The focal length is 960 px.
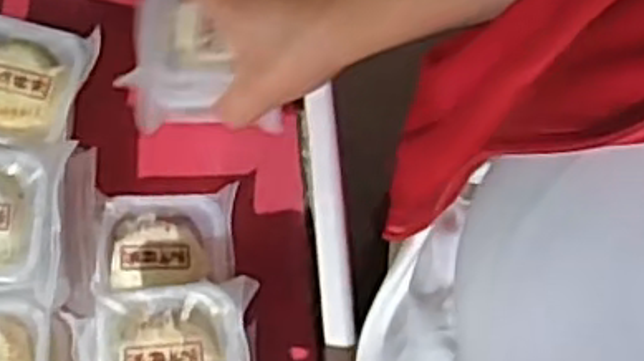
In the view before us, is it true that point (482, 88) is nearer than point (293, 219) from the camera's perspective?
Yes

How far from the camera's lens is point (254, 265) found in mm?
612

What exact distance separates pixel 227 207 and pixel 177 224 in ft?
0.109

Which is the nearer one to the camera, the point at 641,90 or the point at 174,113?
the point at 641,90

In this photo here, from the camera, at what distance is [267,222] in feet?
2.052

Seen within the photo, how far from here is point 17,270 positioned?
1.766 feet

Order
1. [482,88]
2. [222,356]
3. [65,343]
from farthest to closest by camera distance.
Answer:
[65,343], [222,356], [482,88]

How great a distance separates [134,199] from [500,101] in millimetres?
269

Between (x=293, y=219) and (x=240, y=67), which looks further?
(x=293, y=219)

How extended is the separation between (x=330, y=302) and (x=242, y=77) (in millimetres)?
154

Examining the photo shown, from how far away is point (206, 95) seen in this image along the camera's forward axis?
1.893 feet

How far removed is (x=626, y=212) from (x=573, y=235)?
1.5 centimetres

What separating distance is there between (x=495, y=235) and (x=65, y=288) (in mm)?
364

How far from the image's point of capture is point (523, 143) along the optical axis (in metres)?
0.275

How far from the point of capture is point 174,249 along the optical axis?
23.26 inches

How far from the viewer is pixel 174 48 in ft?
1.881

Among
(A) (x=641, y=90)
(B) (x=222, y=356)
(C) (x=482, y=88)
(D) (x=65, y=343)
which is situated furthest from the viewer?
(D) (x=65, y=343)

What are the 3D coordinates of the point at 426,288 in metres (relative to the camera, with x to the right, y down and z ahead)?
(0.052, 0.055, 0.489)

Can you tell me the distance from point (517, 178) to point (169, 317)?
0.970 ft

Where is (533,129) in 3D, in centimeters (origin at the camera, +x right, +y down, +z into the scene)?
(5.8, -1.4, 27.5)

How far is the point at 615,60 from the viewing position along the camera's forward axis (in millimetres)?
268

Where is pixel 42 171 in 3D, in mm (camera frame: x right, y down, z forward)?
(-164, -6, 550)

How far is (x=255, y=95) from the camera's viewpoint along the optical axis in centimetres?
55.0
